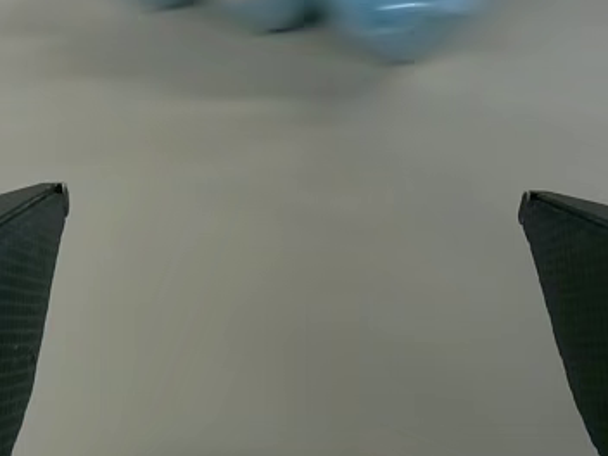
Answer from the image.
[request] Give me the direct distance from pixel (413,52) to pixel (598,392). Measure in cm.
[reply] The actual distance between pixel (413,52) and pixel (598,392) is close to 16.4 cm.
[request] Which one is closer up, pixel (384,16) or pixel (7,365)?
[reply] From the camera's viewpoint, the closer of pixel (384,16) and pixel (7,365) is pixel (7,365).
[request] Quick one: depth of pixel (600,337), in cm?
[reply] The depth of pixel (600,337) is 8.5 cm.
